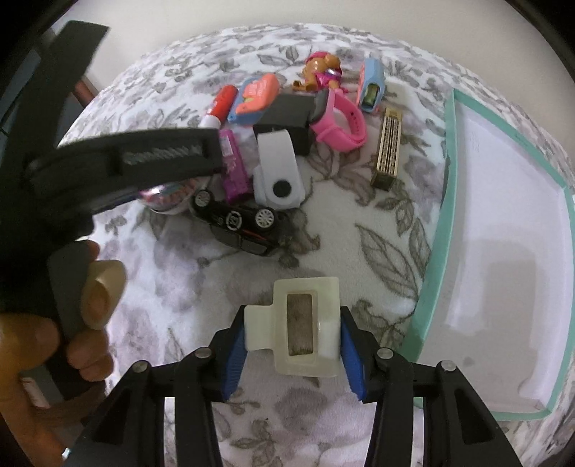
<question>So how far is the spot at [240, 427] from the black toy car at pixel [237, 225]?</question>
<answer>Approx. 13.3 cm.</answer>
<question>So how far is the gold patterned bar at pixel [388, 147] from the teal-rimmed white tray at pixel [431, 287]?</question>
<answer>Approx. 10.0 cm.</answer>
<question>So how far is the spot at [360, 121] from the spot at [312, 403]?</question>
<answer>Approx. 21.3 cm.</answer>
<question>So how far is the spot at [343, 131] from the spot at [258, 235]?</question>
<answer>Approx. 8.9 cm.</answer>
